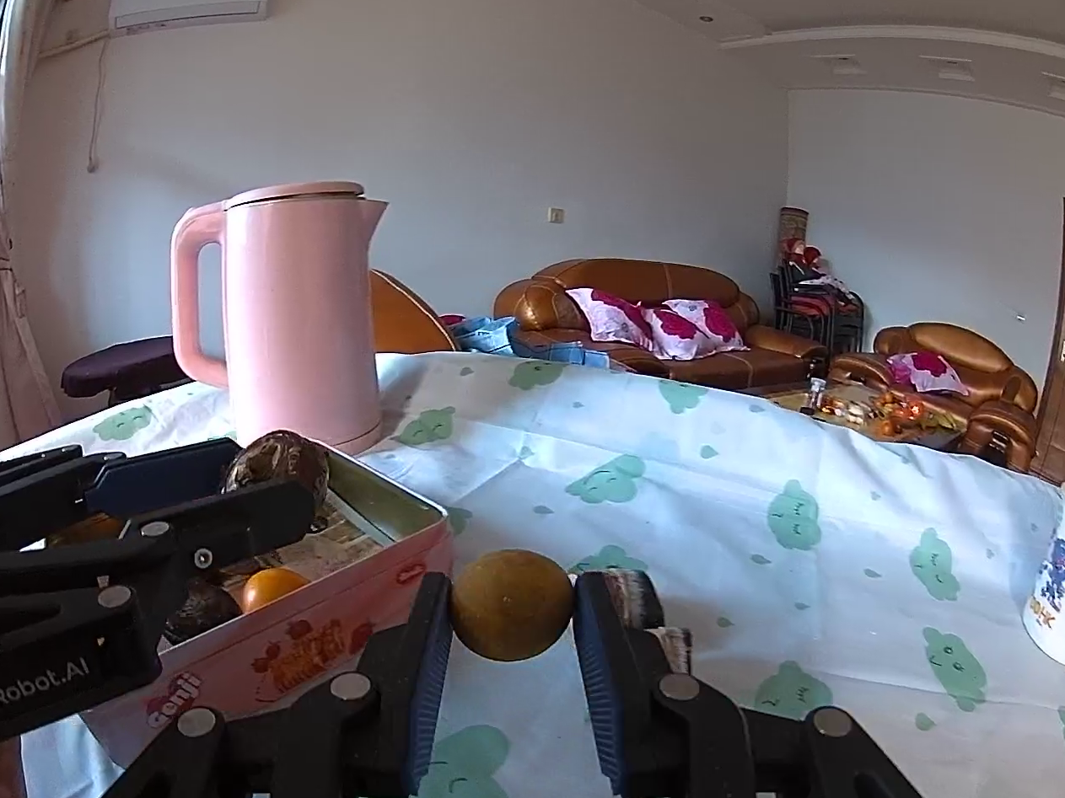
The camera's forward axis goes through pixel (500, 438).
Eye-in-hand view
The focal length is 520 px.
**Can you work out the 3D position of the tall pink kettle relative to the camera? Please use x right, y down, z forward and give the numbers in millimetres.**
[-167, -70, 384]

